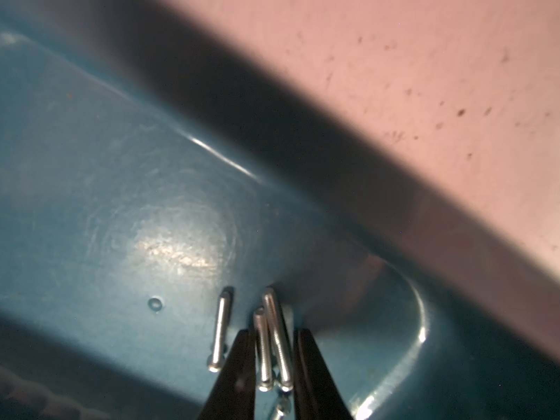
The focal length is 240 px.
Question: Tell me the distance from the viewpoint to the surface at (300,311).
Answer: Around 97 mm.

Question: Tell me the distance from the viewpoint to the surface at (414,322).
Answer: Around 97 mm.

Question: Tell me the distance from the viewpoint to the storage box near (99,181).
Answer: Around 83 mm.

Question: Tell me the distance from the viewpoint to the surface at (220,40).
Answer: Around 70 mm.

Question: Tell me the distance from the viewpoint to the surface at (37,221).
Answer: Around 88 mm.

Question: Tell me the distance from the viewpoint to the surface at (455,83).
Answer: Around 74 mm.

